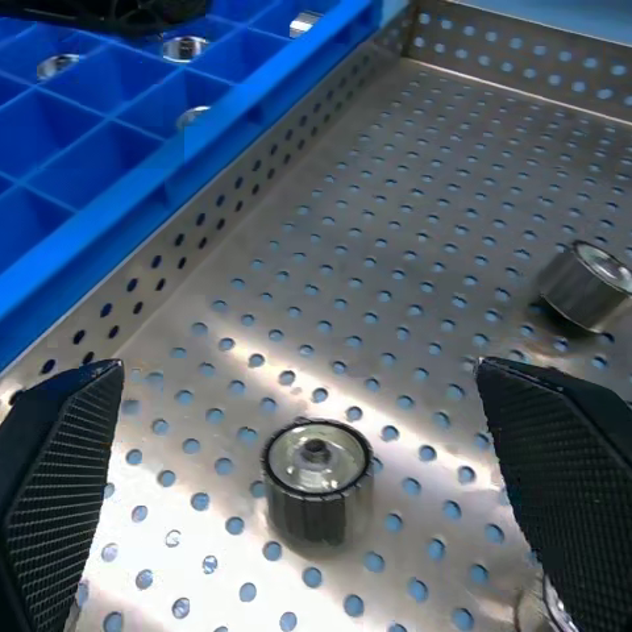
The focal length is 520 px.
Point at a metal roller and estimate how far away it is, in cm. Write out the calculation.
Position in the image: (319, 460)
Edge pixels: (317, 420), (317, 543)
Apparent size = 543 - 420 = 123 px
Real size ≈ 4.4 cm
Distance from the camera = focal length · real size / apparent size = 520 · 4.4 / 123 = 18.6 cm
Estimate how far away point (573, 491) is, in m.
0.073
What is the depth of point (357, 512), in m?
0.189
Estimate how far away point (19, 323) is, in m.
0.192
